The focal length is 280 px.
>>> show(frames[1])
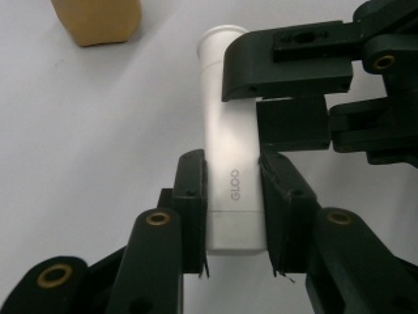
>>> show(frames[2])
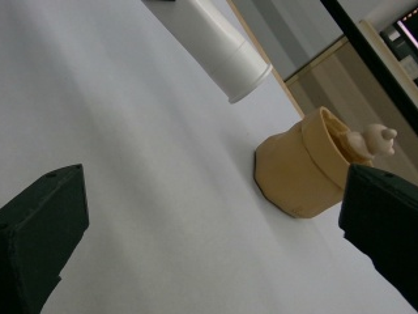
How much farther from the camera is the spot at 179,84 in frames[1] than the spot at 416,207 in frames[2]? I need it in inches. 6.4
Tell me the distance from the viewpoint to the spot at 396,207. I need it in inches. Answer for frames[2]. 3.0
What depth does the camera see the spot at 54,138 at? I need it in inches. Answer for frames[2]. 5.8
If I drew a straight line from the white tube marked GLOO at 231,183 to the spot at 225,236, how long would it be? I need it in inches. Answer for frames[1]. 0.6
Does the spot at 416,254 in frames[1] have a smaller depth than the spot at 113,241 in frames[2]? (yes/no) no
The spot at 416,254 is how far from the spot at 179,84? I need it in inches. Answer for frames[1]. 8.5
